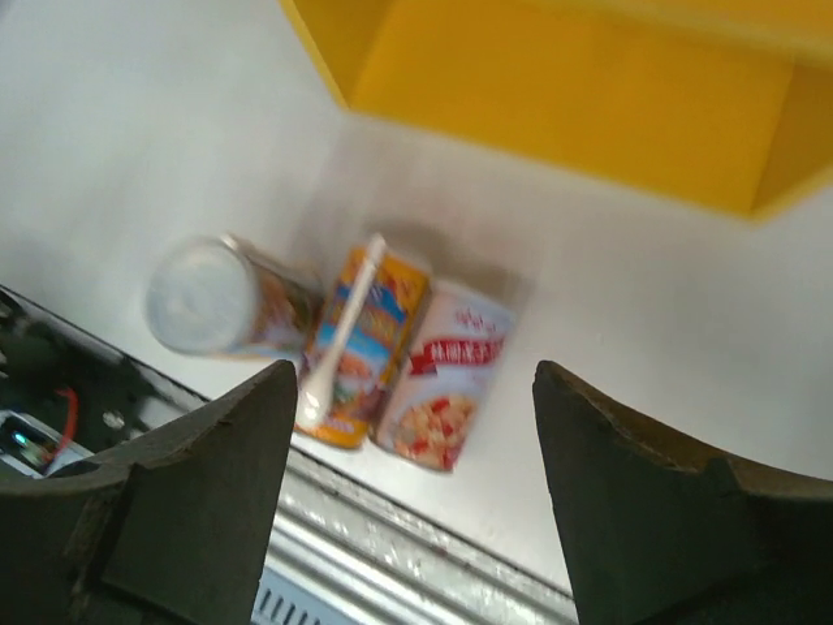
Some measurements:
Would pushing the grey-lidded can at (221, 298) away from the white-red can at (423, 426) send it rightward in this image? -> no
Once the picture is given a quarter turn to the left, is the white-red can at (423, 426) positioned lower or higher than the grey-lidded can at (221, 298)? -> higher
